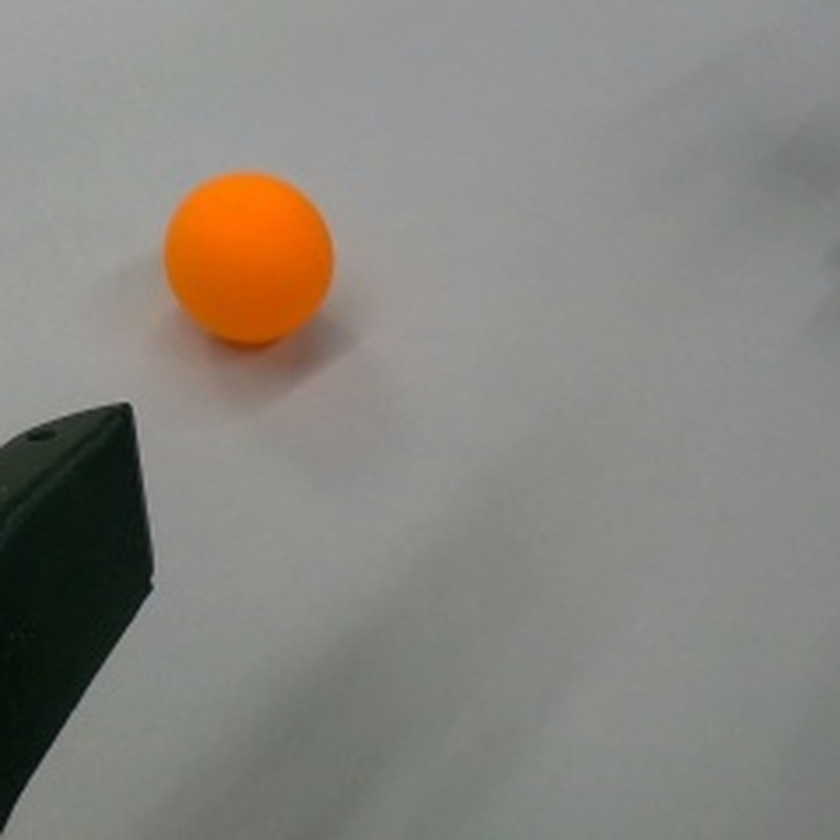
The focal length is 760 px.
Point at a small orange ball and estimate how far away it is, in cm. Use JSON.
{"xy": [246, 257], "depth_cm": 17.2}
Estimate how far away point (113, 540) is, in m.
0.08
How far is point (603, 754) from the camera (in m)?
0.15
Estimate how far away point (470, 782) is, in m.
0.14
